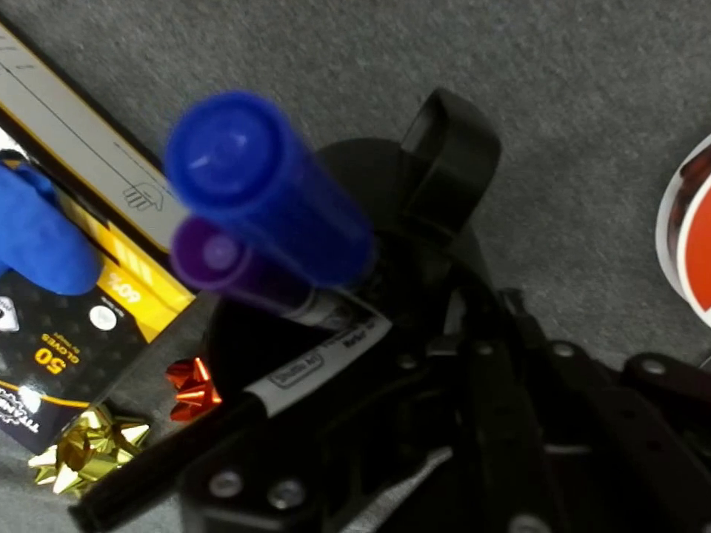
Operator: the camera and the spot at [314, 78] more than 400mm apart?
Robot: no
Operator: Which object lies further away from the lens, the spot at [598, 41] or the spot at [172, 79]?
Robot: the spot at [172, 79]
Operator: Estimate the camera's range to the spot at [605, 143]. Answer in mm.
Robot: 213mm
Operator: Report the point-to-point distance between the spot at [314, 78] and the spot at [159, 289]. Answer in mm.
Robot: 105mm
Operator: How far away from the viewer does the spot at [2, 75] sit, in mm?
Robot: 218mm
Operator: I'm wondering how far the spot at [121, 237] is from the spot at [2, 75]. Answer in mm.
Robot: 77mm
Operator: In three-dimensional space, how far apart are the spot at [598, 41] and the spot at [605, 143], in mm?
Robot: 39mm
